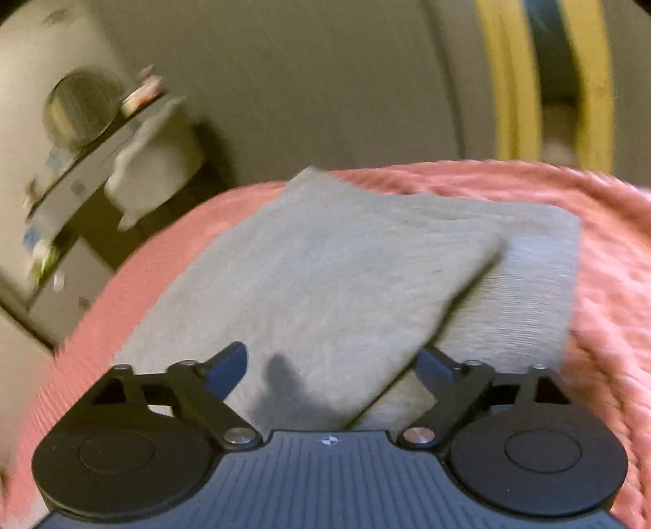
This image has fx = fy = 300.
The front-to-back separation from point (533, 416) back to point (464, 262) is 105 mm.
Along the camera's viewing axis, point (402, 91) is 731 mm out.
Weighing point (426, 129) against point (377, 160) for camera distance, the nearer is point (426, 129).
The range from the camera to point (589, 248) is 132 mm.
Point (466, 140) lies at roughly 762 mm from the camera.
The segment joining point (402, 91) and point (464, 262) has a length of 781 mm.
